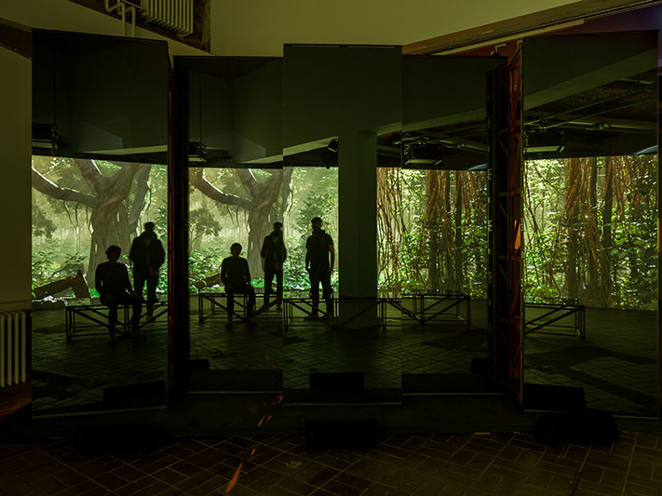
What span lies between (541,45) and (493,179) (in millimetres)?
1241

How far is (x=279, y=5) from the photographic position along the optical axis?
213 inches

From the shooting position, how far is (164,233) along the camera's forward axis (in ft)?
13.9

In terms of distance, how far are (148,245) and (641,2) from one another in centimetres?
507

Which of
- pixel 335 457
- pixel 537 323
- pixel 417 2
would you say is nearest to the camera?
pixel 335 457

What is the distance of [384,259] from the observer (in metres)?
4.53

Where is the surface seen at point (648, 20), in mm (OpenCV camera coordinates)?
(3692, -2642, 5469)

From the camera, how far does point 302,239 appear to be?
14.2 feet

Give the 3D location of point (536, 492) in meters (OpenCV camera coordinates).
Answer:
(1.33, 1.58, 3.04)

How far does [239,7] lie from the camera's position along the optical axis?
555 centimetres

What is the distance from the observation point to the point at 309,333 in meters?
4.35

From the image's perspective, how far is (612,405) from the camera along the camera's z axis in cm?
409

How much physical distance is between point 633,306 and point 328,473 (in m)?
3.02

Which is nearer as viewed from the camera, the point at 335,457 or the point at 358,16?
the point at 335,457

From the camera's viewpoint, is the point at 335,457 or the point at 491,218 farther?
the point at 491,218

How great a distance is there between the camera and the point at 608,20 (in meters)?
5.32

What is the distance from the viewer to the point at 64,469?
3.35 metres

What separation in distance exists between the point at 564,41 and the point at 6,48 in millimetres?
5518

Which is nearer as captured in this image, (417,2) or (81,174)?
(81,174)

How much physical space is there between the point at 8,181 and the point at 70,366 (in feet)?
7.83

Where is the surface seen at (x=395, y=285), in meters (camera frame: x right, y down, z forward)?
(0.63, 0.37, 4.61)

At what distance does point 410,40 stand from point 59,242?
4114 mm

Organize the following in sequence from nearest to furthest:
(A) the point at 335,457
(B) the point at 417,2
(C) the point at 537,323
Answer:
(A) the point at 335,457, (C) the point at 537,323, (B) the point at 417,2
